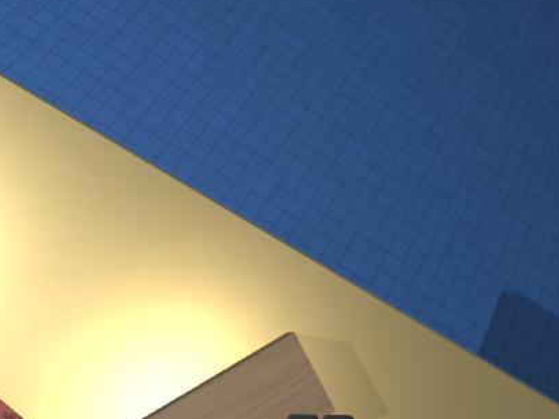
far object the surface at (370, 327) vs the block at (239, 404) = surface at (370, 327)
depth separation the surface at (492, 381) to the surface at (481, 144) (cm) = 107.3
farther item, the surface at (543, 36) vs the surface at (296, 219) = surface at (543, 36)
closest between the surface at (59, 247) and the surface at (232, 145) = surface at (59, 247)
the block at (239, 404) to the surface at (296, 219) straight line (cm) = 99.6
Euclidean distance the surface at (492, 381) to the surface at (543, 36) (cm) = 162.9
